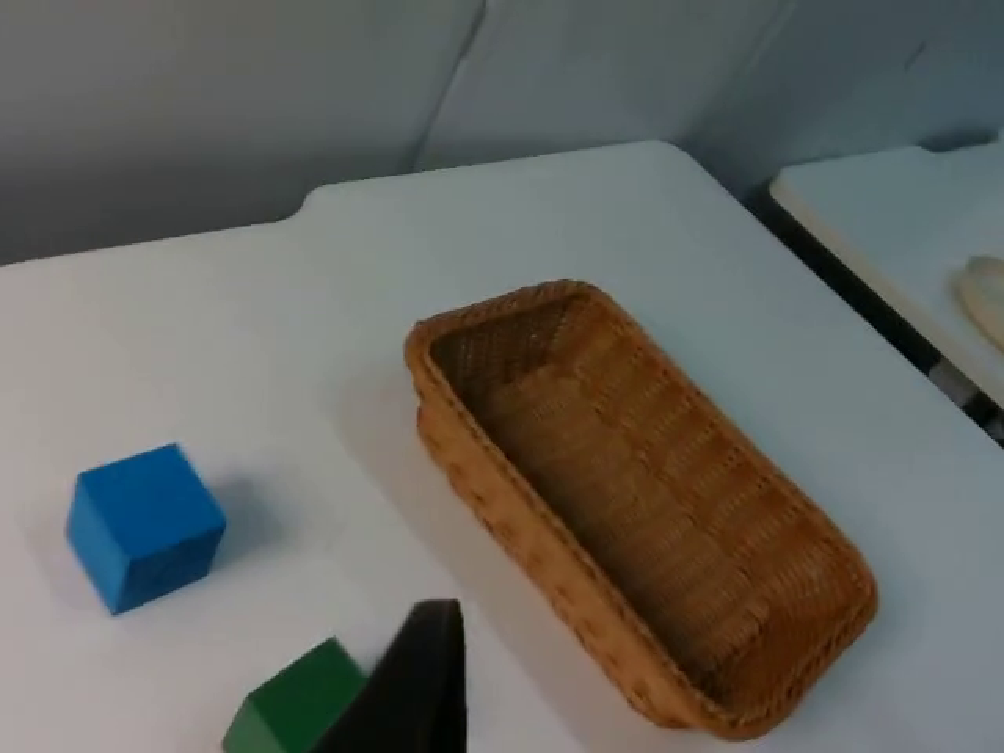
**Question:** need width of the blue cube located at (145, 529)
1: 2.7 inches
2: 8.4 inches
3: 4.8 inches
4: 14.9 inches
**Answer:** 1

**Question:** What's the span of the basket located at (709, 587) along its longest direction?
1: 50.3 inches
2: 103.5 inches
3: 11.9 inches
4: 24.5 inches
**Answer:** 3

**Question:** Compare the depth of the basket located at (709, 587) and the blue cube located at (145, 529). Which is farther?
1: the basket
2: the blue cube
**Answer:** 1

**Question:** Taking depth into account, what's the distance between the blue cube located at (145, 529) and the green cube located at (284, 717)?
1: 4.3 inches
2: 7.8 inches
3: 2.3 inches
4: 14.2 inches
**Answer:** 1

